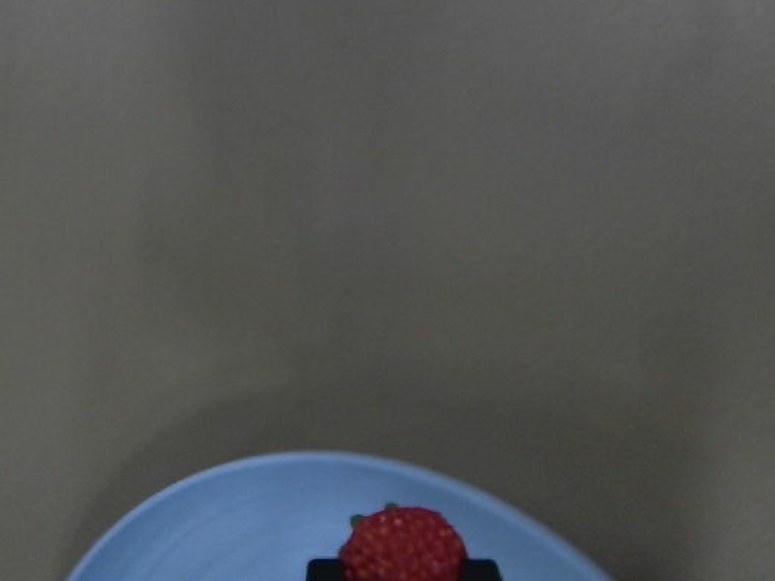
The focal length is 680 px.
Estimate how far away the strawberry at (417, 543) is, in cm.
15.2
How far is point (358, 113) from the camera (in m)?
0.237
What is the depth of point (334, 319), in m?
0.233
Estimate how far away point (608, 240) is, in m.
0.212
